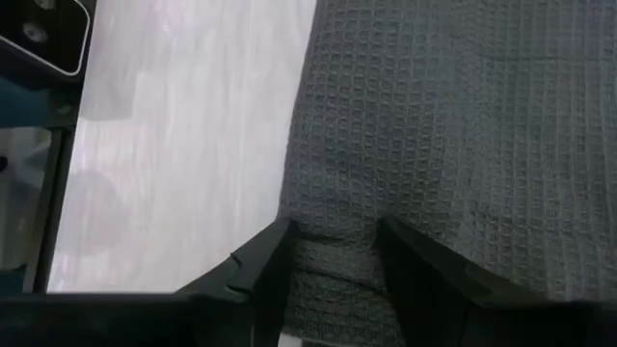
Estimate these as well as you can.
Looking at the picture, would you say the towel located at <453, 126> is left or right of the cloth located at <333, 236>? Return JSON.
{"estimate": "right"}
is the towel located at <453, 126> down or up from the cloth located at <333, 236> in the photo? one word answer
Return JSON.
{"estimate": "up"}
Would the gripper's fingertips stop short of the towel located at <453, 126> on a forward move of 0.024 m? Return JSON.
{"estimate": false}
